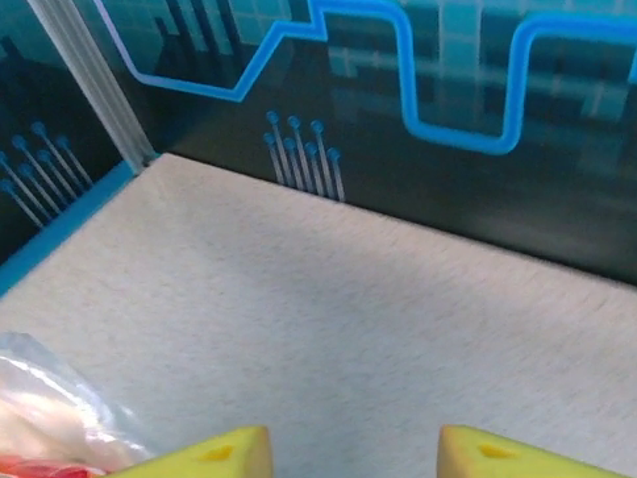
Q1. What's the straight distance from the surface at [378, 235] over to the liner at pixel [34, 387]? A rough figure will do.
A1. 51 centimeters

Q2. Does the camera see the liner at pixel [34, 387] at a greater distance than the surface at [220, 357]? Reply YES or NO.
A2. NO

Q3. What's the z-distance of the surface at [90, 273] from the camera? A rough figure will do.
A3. 76 centimeters

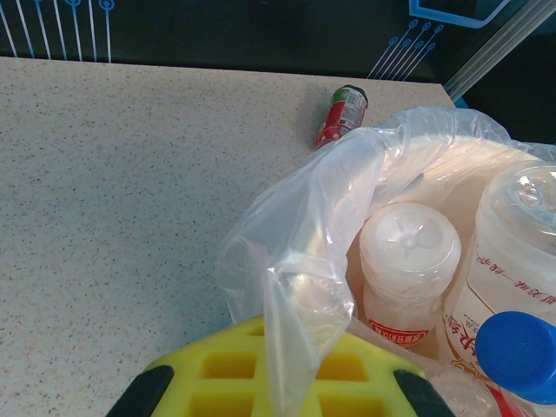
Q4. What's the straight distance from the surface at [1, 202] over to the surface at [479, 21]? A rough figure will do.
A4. 86 centimeters

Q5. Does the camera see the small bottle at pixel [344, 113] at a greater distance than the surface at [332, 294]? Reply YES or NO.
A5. YES

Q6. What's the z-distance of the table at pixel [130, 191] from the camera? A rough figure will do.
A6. 41 centimeters

